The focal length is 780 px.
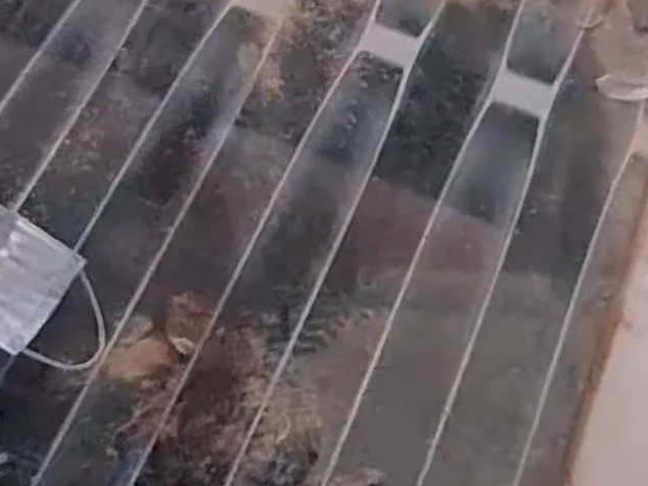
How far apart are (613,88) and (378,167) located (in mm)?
234

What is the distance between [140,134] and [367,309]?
0.852 feet

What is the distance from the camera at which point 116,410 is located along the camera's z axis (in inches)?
24.56

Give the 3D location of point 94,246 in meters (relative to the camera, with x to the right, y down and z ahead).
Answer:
(-0.191, 0.002, 0.659)

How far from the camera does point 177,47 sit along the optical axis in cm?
73.8

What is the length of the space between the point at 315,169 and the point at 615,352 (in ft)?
0.981

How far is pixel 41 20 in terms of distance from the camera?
2.476 ft

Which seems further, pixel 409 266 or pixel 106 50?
pixel 106 50

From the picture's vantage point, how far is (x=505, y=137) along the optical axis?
0.697 m

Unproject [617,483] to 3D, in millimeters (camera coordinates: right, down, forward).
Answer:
(224, 183, 604)

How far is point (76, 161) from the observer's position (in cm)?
69.7

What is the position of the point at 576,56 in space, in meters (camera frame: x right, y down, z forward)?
(0.237, -0.176, 0.715)

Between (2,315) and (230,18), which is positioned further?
(230,18)

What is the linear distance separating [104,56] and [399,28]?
281 millimetres

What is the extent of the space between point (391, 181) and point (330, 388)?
0.616 feet

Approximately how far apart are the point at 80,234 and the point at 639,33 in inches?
21.62

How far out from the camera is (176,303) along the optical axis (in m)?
0.653

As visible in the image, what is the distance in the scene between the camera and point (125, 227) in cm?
66.9

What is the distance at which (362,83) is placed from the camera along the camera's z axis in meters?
0.718

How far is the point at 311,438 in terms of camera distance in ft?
2.015

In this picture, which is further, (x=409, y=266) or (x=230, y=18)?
(x=230, y=18)
